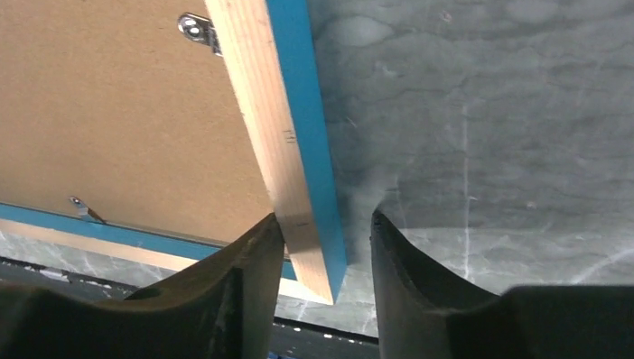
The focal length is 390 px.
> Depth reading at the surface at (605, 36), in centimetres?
7.9
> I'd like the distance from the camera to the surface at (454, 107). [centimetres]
10.4
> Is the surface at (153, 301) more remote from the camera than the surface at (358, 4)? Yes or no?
No.
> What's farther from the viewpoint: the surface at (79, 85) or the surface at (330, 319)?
surface at (330, 319)
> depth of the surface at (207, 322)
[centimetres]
6.5
